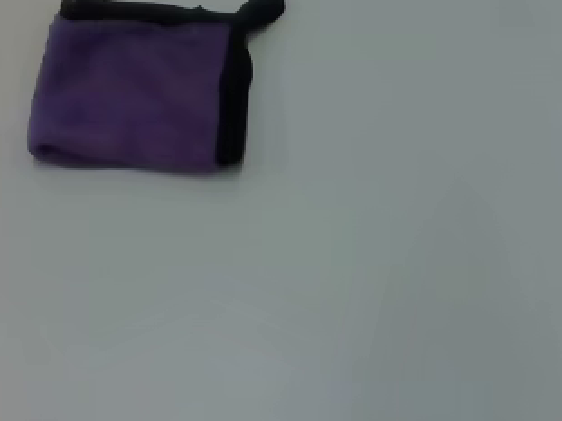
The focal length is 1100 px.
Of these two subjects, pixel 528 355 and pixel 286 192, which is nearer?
pixel 528 355

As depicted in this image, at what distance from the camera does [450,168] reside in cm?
57.5

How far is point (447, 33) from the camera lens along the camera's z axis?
24.64 inches

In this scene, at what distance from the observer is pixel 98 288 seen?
539mm

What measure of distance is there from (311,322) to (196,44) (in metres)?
0.173

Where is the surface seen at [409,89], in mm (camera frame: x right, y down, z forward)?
(70, -67, 604)

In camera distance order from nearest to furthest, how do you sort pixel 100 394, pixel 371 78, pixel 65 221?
pixel 100 394 → pixel 65 221 → pixel 371 78

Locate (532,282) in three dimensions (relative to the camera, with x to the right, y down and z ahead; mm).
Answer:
(124, 36, 538)

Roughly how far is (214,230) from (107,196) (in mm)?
59

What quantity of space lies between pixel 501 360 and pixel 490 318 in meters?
0.022

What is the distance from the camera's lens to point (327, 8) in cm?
63.6

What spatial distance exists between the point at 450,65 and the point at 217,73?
131 millimetres

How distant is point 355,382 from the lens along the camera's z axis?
0.510 m

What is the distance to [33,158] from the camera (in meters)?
0.580

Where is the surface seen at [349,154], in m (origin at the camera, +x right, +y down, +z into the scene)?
(0.036, -0.030, 0.581)

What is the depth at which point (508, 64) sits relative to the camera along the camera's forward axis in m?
0.613

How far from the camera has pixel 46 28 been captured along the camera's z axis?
628mm

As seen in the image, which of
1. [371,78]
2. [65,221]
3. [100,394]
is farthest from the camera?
[371,78]

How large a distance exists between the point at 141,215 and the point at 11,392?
110mm

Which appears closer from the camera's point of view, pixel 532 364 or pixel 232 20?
pixel 532 364

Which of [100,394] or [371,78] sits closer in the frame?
[100,394]

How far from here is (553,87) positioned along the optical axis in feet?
1.983

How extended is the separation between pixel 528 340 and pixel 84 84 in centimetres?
26.7
